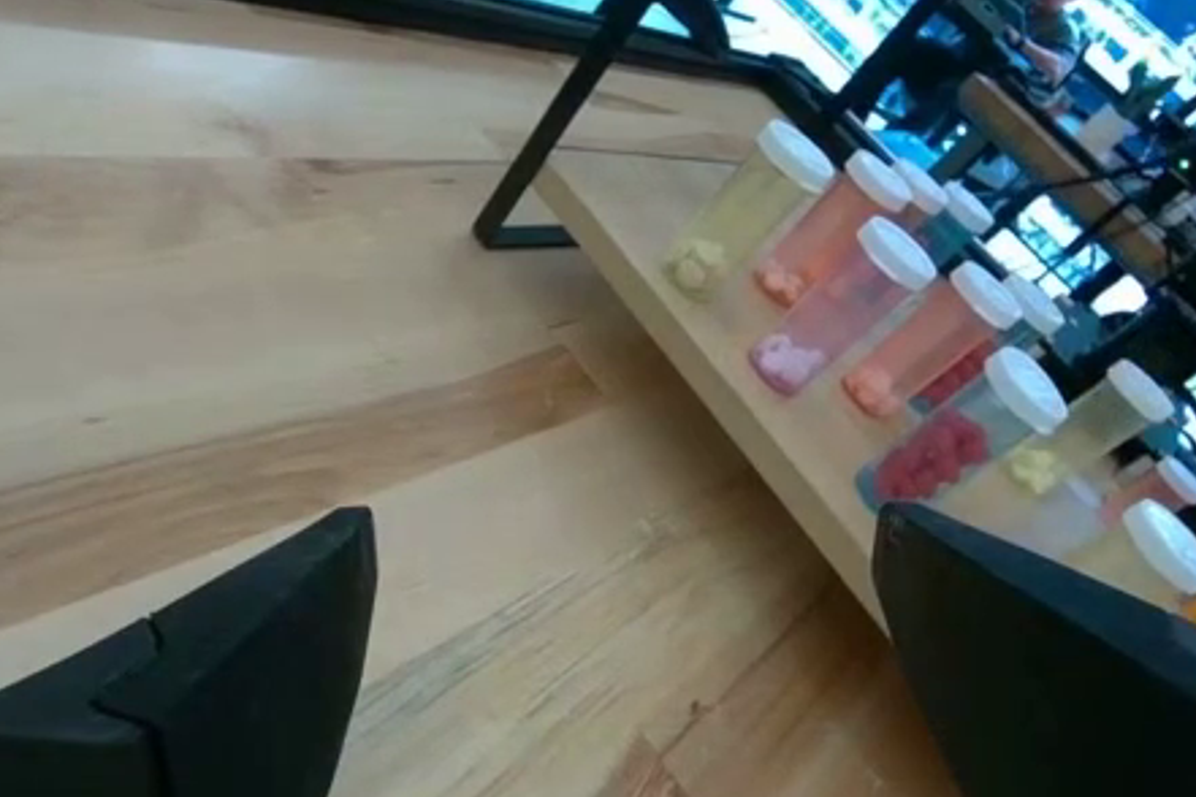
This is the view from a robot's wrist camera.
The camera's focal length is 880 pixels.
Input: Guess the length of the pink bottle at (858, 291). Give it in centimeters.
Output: 6.4 centimeters
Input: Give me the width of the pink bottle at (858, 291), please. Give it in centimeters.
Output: 2.2 centimeters
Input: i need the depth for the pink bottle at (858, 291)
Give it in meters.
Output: 0.277 meters
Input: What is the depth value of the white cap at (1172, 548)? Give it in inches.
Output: 9.2 inches
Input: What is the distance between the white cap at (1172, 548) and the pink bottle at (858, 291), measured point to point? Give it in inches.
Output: 4.3 inches
